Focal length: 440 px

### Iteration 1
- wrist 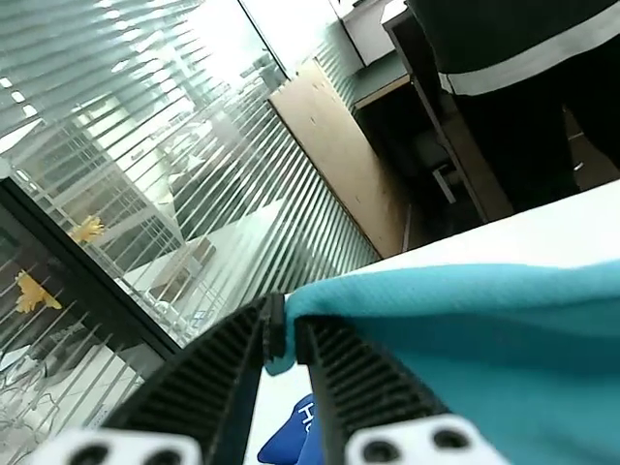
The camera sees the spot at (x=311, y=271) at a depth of 128.5 centimeters.
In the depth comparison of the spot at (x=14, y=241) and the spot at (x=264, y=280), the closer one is the spot at (x=14, y=241).
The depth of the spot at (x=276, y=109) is 144.7 centimeters.

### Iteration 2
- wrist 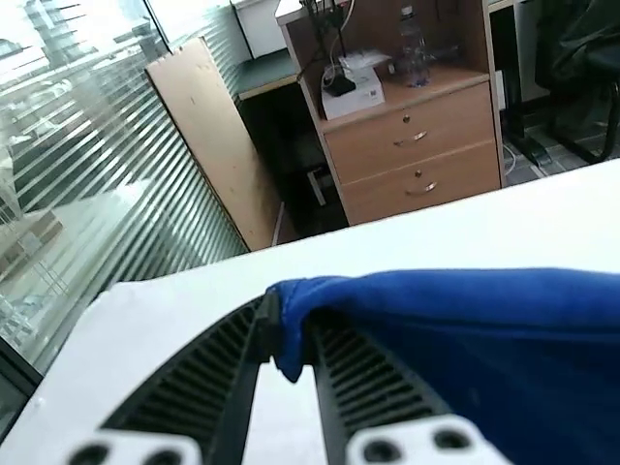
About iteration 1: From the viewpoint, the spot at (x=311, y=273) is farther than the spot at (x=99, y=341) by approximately 59.9 centimeters.
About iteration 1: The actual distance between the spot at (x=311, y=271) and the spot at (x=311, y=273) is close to 0.7 centimeters.
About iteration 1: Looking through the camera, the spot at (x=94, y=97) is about 85.9 centimeters away.
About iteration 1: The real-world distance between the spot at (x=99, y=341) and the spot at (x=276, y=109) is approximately 98.3 centimeters.
